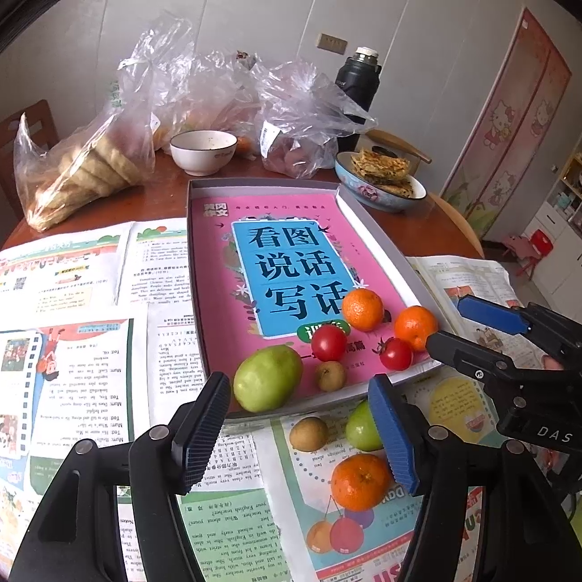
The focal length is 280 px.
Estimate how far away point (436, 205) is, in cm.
56.8
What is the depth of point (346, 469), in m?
0.15
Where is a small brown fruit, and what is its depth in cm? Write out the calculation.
Location: (331, 375)
Opposite edges: (316, 377), (346, 376)
Size in the image = sqrt((346 - 316)**2 + (377 - 376)**2) = 30 px
Real size ~ 2.2 cm
Distance = focal length * real size / size in the image = 280 * 2.2 / 30 = 20.5 cm
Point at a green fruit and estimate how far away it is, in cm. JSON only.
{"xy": [267, 378], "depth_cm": 16.3}
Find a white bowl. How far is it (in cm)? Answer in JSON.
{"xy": [203, 151], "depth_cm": 34.2}
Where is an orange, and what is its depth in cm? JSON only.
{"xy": [359, 481], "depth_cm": 14.5}
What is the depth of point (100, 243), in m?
0.26
